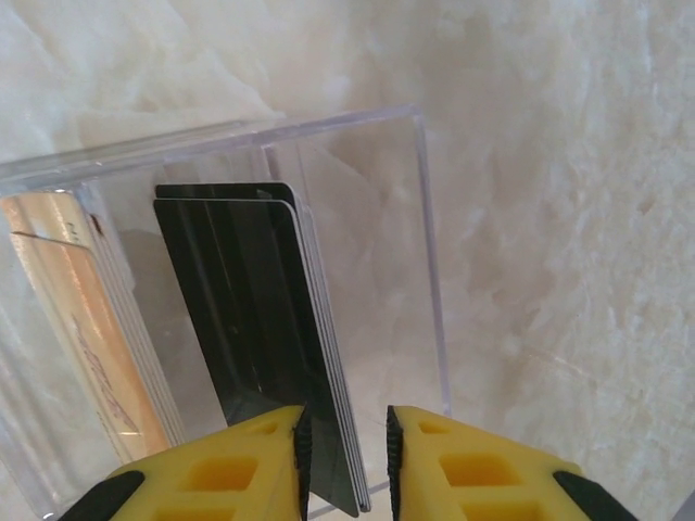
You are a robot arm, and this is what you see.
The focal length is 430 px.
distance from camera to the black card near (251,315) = 10cm
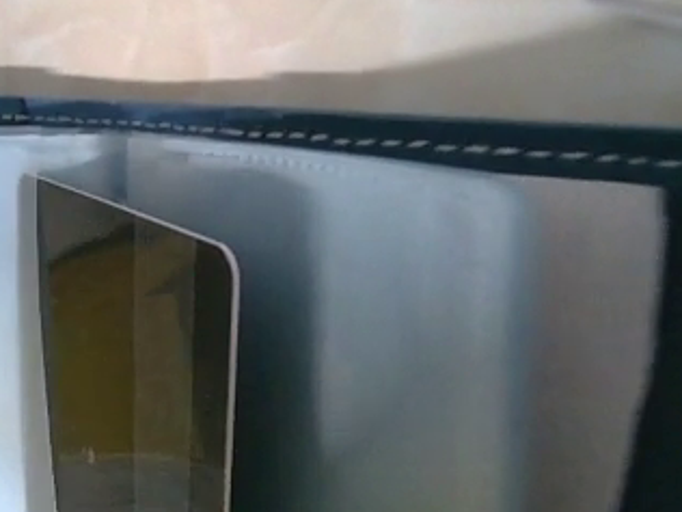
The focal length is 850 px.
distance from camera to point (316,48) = 10cm
